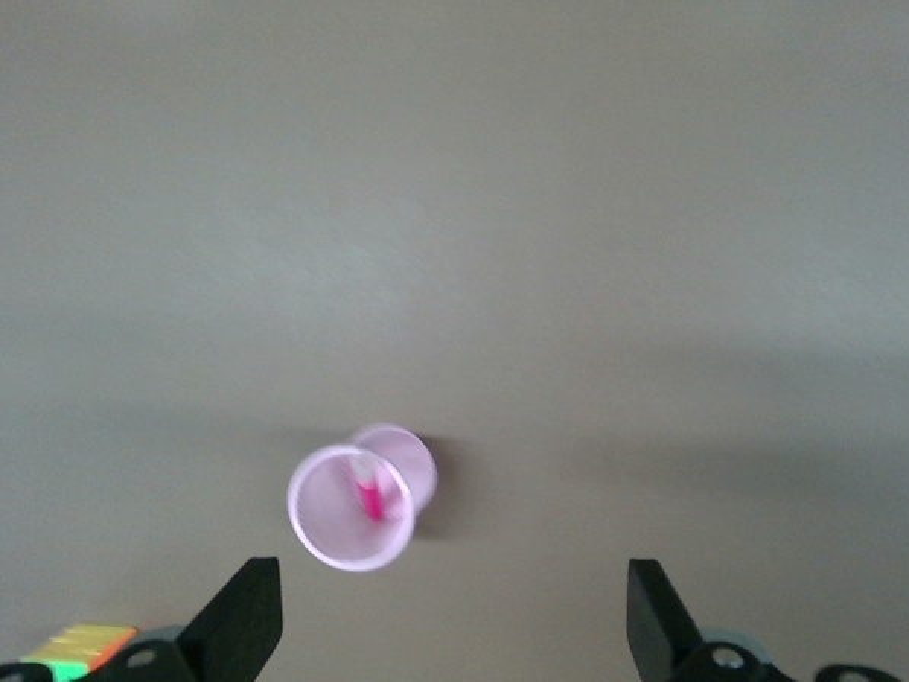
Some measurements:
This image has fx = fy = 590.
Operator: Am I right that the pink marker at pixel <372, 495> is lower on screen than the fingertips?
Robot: no
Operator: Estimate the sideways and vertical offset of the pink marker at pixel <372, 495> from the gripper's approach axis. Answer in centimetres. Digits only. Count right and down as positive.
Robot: -8.8, 6.7
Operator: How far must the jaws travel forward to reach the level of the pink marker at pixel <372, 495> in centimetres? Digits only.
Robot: 31.5
